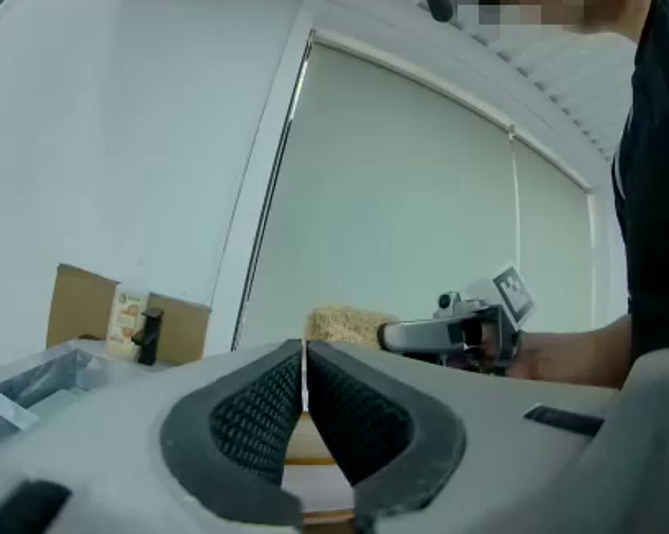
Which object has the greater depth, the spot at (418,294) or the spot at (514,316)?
spot at (418,294)
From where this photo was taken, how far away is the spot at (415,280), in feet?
4.4
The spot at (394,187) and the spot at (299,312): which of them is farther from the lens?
spot at (394,187)
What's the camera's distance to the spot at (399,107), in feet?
4.5
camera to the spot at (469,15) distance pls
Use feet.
3.7
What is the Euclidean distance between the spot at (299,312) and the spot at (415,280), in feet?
2.1
